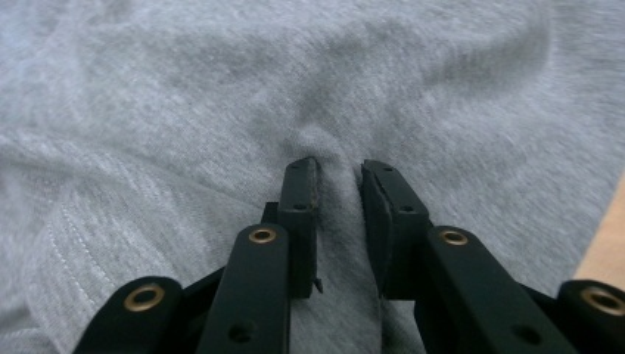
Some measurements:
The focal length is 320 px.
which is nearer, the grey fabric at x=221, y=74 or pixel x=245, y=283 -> Pixel x=245, y=283
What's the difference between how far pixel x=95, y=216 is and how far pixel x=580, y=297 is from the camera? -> 52mm
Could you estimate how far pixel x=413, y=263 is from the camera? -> 82mm
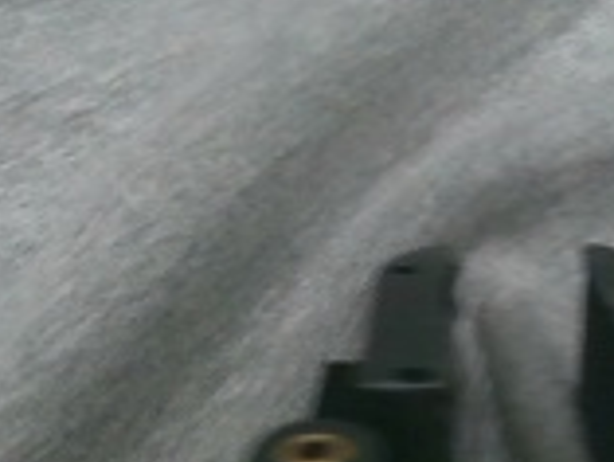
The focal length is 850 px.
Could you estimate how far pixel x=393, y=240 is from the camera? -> 112mm
